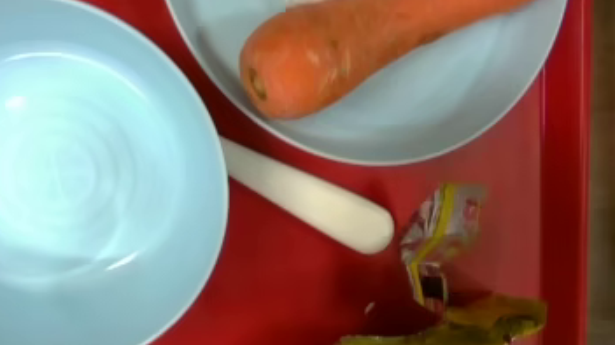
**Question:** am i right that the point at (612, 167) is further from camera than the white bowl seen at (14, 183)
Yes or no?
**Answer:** Yes

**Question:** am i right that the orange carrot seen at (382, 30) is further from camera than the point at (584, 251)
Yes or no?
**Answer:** No

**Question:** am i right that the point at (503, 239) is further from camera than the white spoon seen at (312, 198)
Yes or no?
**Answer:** Yes

